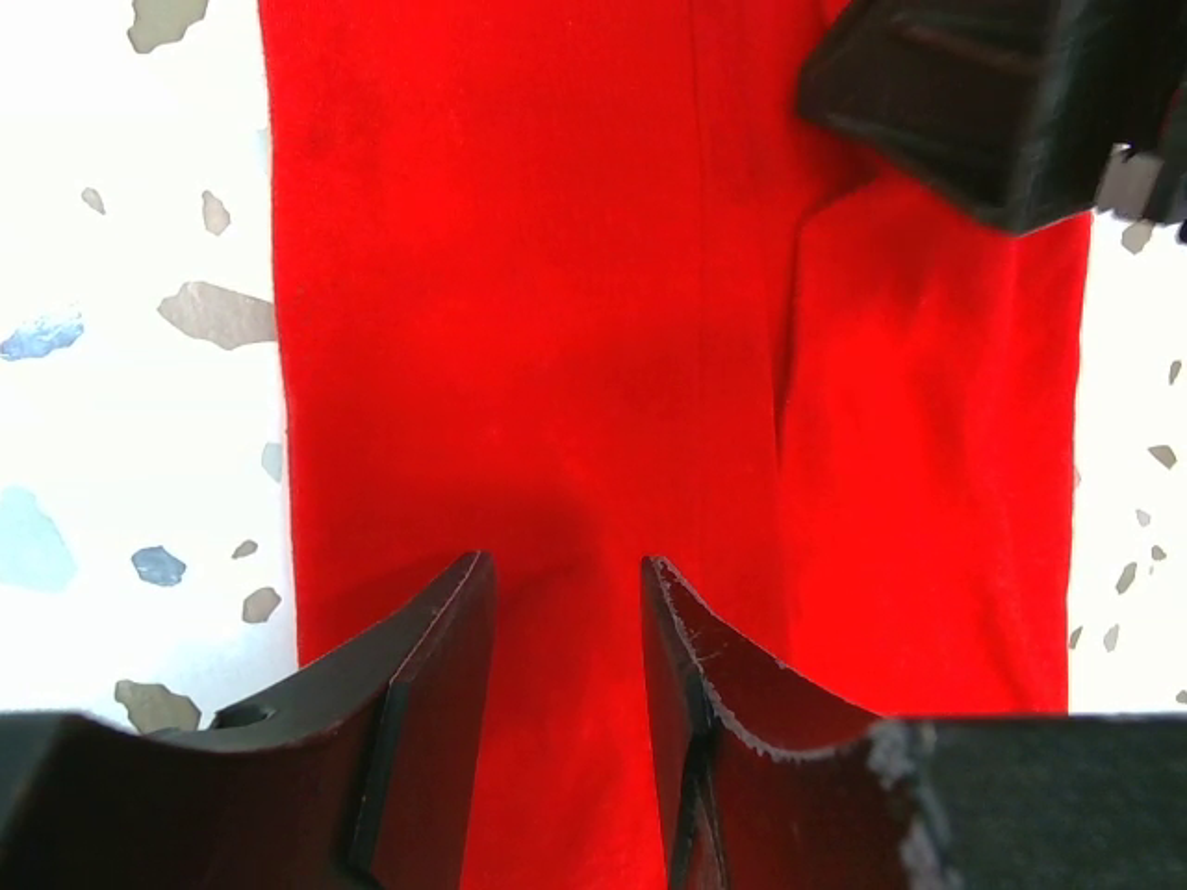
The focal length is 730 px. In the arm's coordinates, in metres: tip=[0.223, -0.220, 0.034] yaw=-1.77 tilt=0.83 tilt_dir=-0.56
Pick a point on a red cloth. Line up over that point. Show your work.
Red cloth: pixel (612, 316)
Spot straight below the gripper: (531, 546)
Error right in the image ≈ 0.020 m
Error up in the image ≈ 0.055 m
Image right, in the arm's axes = (cos(yaw), sin(yaw)) = (cos(-1.77), sin(-1.77)) = (-0.198, -0.980)
Image up, in the arm's axes = (-sin(yaw), cos(yaw)) = (0.980, -0.198)
Move = error right * image right + error up * image up = 0.020 * (-0.198, -0.980) + 0.055 * (0.980, -0.198) = (0.050, -0.030) m
Goal = tip + move = (0.223, -0.220) + (0.050, -0.030) = (0.273, -0.250) m
Distance to move = sqrt(0.050^2 + (-0.030)^2) = 0.058 m
Lined up to begin with (within 0.02 m)? 0.058 >= 0.02, so no
